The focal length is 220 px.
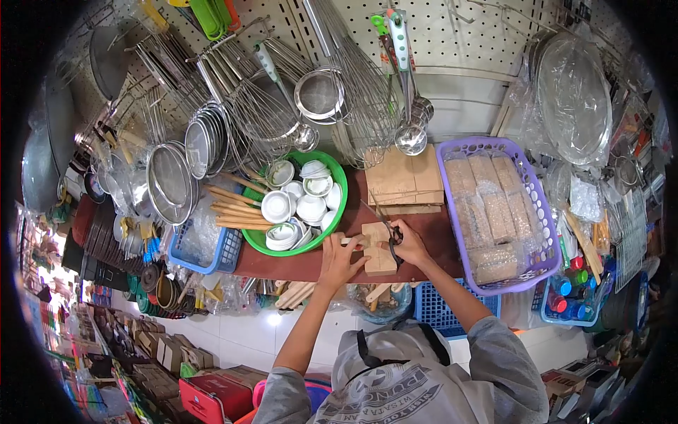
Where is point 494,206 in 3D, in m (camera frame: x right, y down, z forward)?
(0.405, -0.020, 0.498)

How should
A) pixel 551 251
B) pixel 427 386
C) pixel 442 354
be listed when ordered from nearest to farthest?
pixel 427 386 < pixel 442 354 < pixel 551 251

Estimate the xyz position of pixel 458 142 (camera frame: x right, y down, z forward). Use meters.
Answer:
(0.352, -0.227, 0.603)

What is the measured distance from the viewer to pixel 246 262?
0.701 m

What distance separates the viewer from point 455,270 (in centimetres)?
56.6

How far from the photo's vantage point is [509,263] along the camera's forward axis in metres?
0.432

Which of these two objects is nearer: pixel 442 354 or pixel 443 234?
pixel 442 354

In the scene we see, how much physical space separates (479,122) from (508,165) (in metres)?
0.166

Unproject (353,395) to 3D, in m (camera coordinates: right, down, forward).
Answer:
(0.009, 0.305, 0.270)

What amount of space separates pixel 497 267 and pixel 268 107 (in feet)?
2.146

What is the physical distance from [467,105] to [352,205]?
19.62 inches

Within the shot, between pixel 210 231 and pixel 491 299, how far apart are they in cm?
127.5

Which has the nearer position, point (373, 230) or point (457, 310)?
point (457, 310)

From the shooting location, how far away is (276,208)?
1.872 feet

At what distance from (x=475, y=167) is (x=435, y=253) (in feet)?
0.953

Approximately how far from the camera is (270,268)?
2.199ft

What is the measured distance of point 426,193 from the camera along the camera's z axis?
1.794ft

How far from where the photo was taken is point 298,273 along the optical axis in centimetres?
65.2

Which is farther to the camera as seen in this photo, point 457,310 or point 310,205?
point 310,205

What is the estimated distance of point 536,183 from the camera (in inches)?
18.08

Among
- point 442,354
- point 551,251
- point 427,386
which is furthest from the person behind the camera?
point 551,251

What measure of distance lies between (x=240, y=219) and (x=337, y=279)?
0.323 metres

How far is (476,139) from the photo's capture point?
0.589 meters
